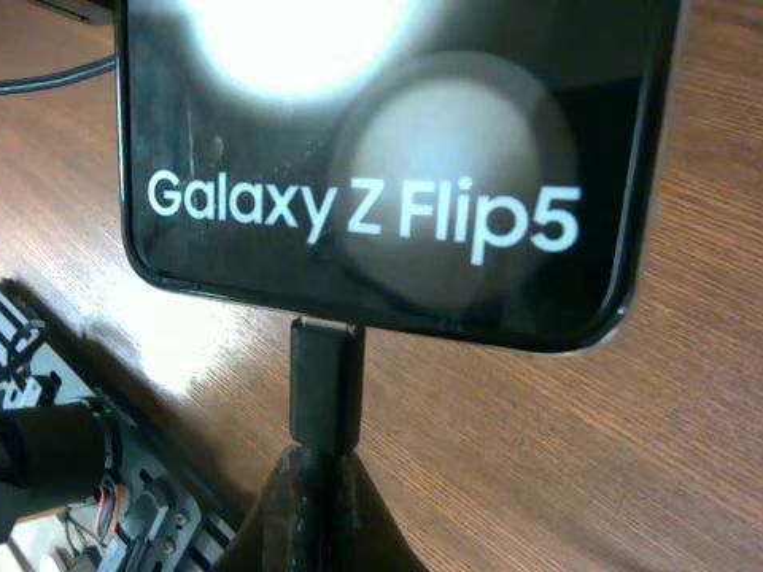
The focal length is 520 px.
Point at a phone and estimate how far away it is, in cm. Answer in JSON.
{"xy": [390, 151], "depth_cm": 6.0}
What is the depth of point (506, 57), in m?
0.053
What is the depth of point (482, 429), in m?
0.250
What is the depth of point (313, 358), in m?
0.080
